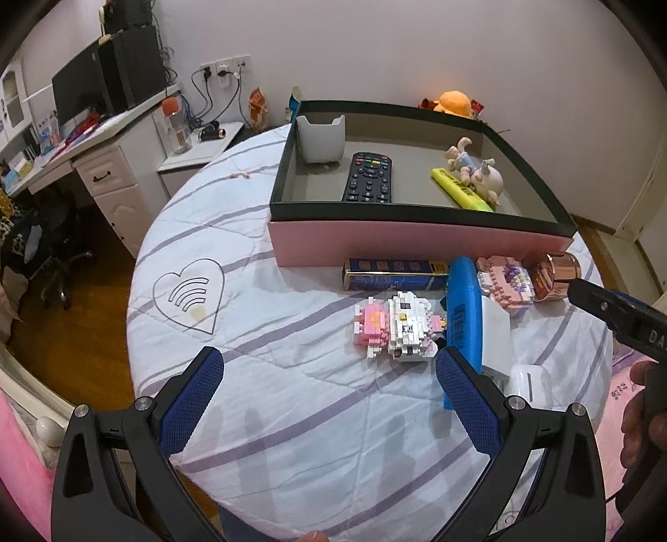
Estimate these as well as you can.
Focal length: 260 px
Distance of the spot at pixel column 466, row 454 from the lens?
A. 4.4 in
B. 9.5 in
-> A
Range to the spot at pixel column 500, row 225?
A. 22.8 in
B. 6.3 in
C. 14.8 in
D. 9.7 in
-> B
Nearer to camera: the spot at pixel column 293, row 98, or the spot at pixel column 183, row 252?
A. the spot at pixel column 183, row 252
B. the spot at pixel column 293, row 98
-> A
How far away from the viewer does the spot at pixel column 453, row 311 sit?
A. 5.7 in
B. 2.7 in
-> A
